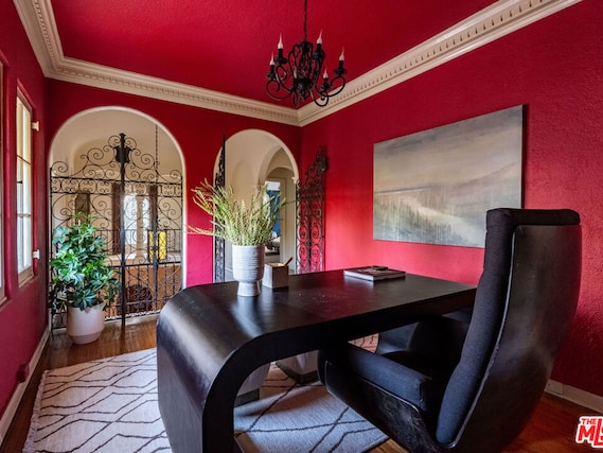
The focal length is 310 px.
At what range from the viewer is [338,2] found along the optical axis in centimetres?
229

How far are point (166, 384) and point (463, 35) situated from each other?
3226mm

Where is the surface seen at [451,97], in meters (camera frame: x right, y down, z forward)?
(1.31, -1.13, 2.80)

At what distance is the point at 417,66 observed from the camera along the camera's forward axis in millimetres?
3024

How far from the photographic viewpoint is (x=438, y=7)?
237 centimetres

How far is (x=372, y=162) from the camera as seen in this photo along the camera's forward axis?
11.7 feet

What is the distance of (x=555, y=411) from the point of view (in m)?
2.04

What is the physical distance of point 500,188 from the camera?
2.44 metres

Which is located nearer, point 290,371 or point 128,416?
point 128,416

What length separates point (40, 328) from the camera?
271 centimetres

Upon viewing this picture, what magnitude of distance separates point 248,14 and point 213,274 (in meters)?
2.83

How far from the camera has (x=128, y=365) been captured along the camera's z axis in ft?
8.10

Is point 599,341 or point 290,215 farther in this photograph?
point 290,215

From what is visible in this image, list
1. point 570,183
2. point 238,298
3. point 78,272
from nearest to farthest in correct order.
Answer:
1. point 238,298
2. point 570,183
3. point 78,272

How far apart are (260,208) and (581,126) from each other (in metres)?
2.14

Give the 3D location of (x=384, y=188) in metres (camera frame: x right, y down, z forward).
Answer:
(0.87, -0.41, 3.38)

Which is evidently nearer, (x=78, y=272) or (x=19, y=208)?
(x=19, y=208)

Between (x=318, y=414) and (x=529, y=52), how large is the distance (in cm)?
286

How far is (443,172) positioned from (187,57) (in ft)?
8.72

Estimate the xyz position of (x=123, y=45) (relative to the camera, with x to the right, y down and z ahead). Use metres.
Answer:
(-1.62, -1.64, 2.77)

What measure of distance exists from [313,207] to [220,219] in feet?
10.1

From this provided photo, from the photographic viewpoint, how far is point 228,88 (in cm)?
375

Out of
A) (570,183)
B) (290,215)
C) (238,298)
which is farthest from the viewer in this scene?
(290,215)
